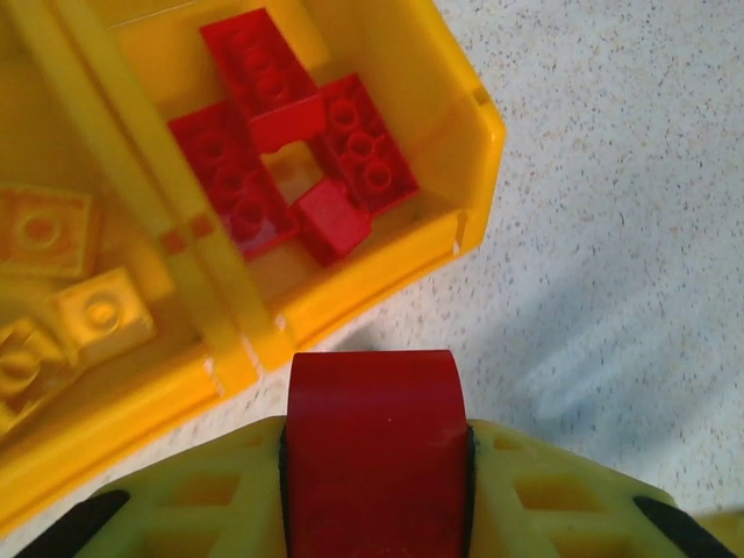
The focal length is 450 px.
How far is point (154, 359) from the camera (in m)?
0.196
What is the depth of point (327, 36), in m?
0.225
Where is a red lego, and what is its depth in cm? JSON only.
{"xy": [374, 407], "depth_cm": 8.1}
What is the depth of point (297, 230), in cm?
19.9
